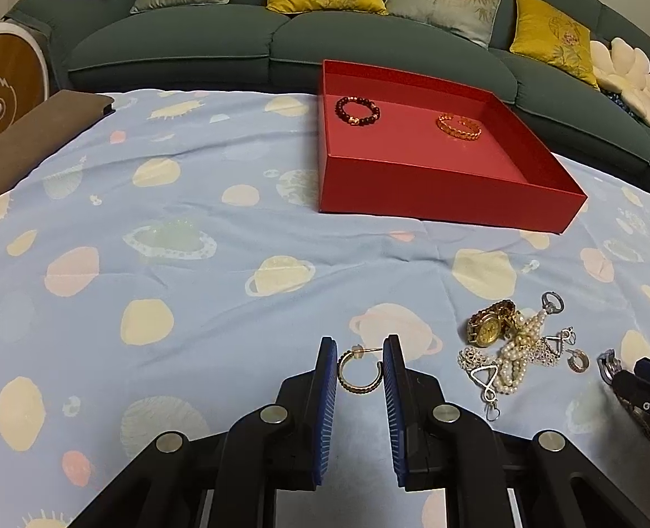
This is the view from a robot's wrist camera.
In camera coordinates, the spot at pixel (384, 1) has a depth of 99.3 cm.
Depth-wise, of the spot at pixel (134, 328) and the spot at pixel (556, 275), the nearer is the spot at pixel (134, 328).
The real-world distance between the spot at pixel (285, 342) and the spot at pixel (556, 275) is approximately 22.3 cm.
Depth comparison of the spot at pixel (455, 427) and the spot at pixel (122, 34): the farther is the spot at pixel (122, 34).
The spot at pixel (122, 34) lies at a distance from the spot at pixel (455, 427) of about 119.1 cm.
Measured point to point, the spot at pixel (384, 1) and the spot at pixel (134, 328) are 133.7 cm apart.
